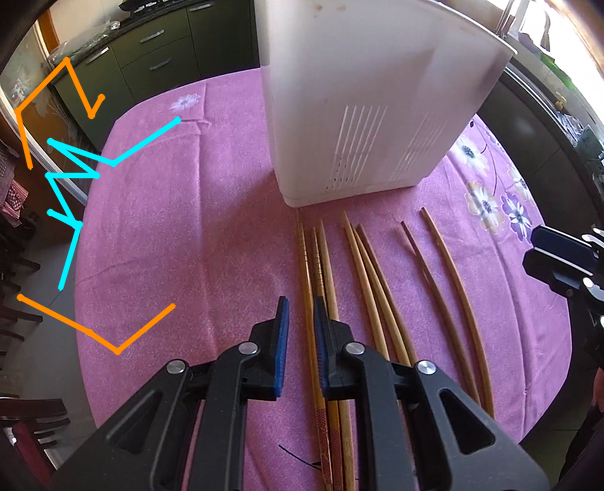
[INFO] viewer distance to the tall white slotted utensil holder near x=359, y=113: 97 millimeters
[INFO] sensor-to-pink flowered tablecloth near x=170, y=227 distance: 170 millimeters
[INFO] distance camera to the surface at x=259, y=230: 172 millimeters
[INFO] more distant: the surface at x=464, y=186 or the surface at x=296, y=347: the surface at x=464, y=186
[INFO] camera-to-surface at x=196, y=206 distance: 178 millimeters
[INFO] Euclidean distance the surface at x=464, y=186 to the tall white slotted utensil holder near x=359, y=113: 181 millimeters
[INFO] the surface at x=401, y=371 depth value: 69 millimeters
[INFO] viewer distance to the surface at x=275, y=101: 89 millimeters
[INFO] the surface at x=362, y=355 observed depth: 74 millimeters
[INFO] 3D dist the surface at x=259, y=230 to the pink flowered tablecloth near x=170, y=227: 76 millimeters
